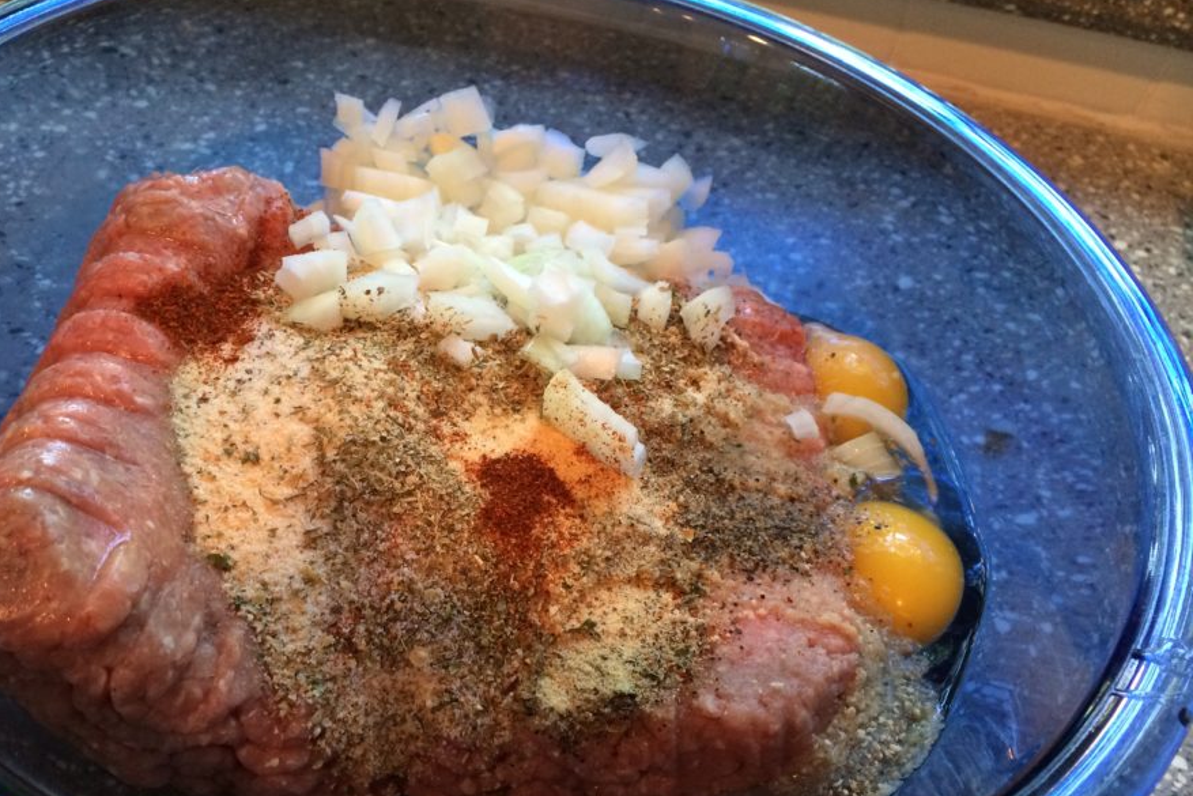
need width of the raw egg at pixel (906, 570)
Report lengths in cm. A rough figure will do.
3 centimeters
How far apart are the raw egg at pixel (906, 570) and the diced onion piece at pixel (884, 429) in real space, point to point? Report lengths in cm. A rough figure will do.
5 centimeters
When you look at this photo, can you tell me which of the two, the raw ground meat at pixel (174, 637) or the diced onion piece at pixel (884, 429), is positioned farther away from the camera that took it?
the diced onion piece
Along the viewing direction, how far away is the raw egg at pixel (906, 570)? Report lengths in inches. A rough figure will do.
15 inches
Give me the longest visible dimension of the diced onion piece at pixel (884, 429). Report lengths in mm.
33 millimeters
